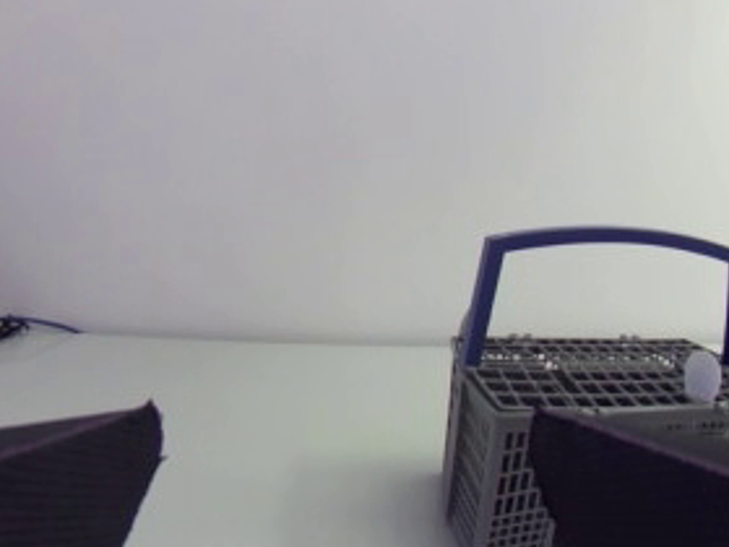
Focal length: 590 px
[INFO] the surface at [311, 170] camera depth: 0.763m
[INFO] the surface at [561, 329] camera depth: 0.844m
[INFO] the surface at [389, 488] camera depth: 0.448m
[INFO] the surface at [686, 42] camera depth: 0.767m
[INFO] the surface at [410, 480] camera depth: 0.460m
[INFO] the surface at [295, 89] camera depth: 0.739m
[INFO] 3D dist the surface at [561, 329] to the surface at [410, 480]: 0.469m
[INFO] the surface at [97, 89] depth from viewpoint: 0.713m
